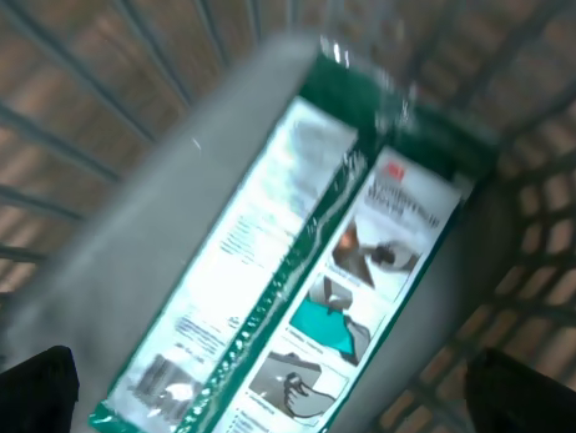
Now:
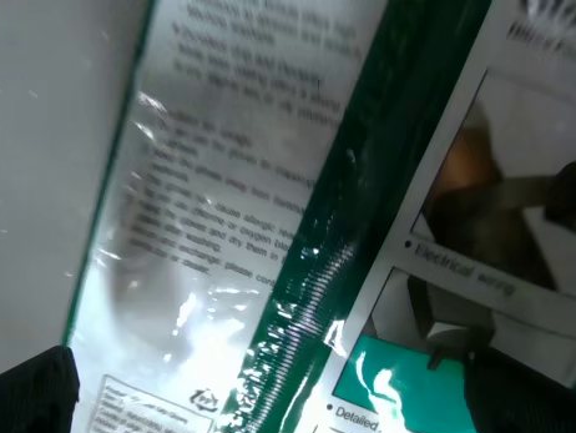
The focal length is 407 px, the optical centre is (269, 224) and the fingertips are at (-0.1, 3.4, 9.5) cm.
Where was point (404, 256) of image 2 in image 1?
[324, 268]
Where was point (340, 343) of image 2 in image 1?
[295, 301]
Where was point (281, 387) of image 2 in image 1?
[268, 319]
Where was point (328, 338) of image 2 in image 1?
[291, 299]
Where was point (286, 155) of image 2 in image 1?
[287, 226]
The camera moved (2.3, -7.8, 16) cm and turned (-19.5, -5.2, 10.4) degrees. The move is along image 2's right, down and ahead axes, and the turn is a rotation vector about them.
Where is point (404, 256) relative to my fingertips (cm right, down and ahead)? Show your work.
Match in image 1: (324, 268)
Lens distortion: small
With the camera's turn undone = (324, 268) rotated by (19.5, 5.2, -10.4) degrees = (359, 113)
Parallax in y = 113 − 256 = -143 px
Pixels from centre = 113 − 224 = -111 px
Depth = (focal length × move down − pixels from centre × move ahead) / parallax = (407 × (-7.8) − (-111) × 16) / (-143) = (-3174.6 − (-1776)) / (-143) = -1398.6 / (-143) = 9.8 cm
Right of the camera = (x − centre x) × depth / focal length = (404 − 269) × 9.8 / 407 = 3.3 cm
Down from the camera = (y − centre y) × depth / focal length = (256 − 224) × 9.8 / 407 = 0.8 cm
From the fingertips = (right, down, depth) − fingertips = (3.3, 0.8, 9.8) − (-0.1, 3.4, 9.5) = (3.4, -2.6, 0.3) cm
Between the fingers? no
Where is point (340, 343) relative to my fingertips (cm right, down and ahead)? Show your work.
Match in image 1: (295, 301)
Lens distortion: small
With the camera's turn undone = (295, 301) rotated by (19.5, 5.2, -10.4) degrees = (333, 152)
Parallax in y = 152 − 343 = -191 px
Pixels from centre = 152 − 224 = -72 px
Depth = (focal length × move down − pixels from centre × move ahead) / parallax = (407 × (-7.8) − (-72) × 16) / (-191) = (-3174.6 − (-1152)) / (-191) = -2022.6 / (-191) = 10.6 cm
Right of the camera = (x − centre x) × depth / focal length = (340 − 269) × 10.6 / 407 = 1.8 cm
Down from the camera = (y − centre y) × depth / focal length = (343 − 224) × 10.6 / 407 = 3.1 cm
From the fingertips = (right, down, depth) − fingertips = (1.8, 3.1, 10.6) − (-0.1, 3.4, 9.5) = (1.9, -0.3, 1.1) cm
Between the fingers? maybe
